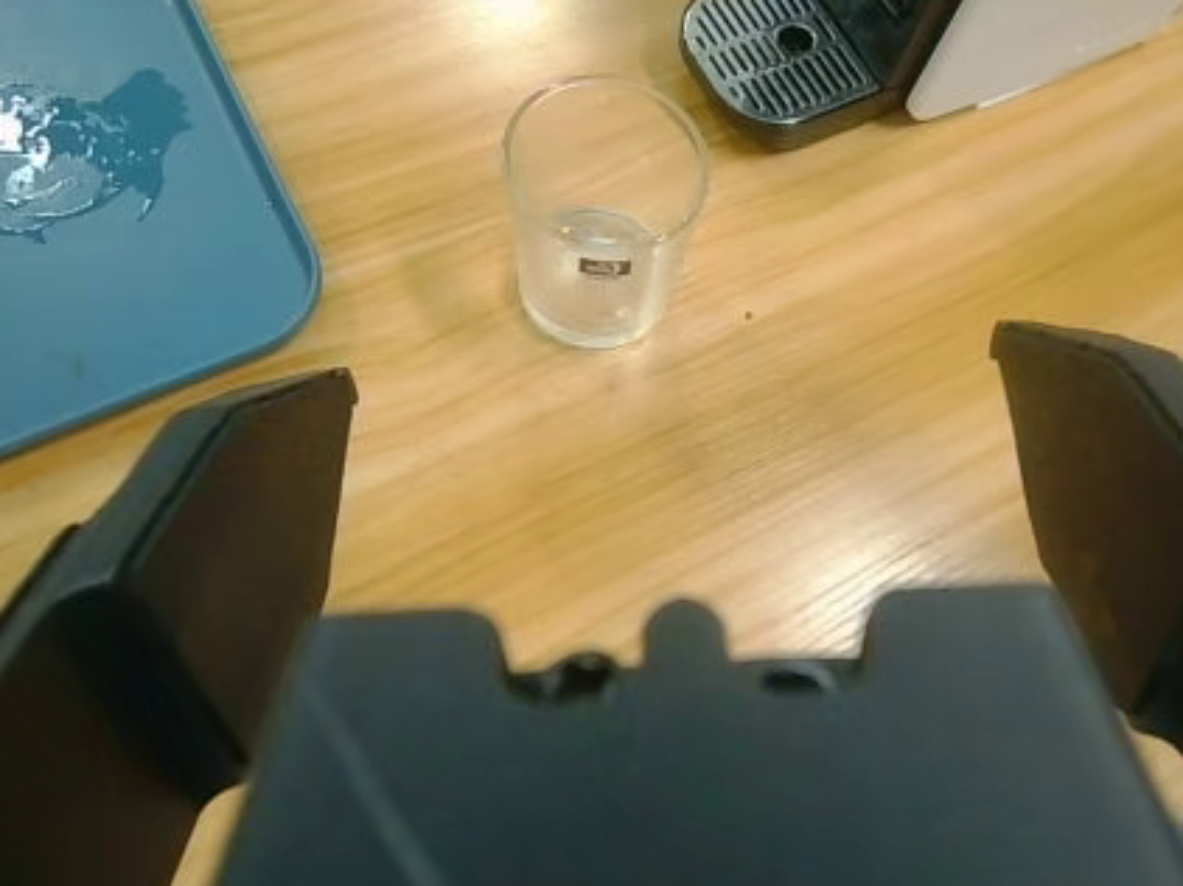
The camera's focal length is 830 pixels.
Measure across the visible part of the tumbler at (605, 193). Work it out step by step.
True size ≈ 10.2 cm
Endpoints: (605, 77), (605, 349)
Size in pixels = 349 - 77 = 272 px
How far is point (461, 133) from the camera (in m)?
0.374
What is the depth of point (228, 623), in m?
0.086
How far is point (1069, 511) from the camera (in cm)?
9.9
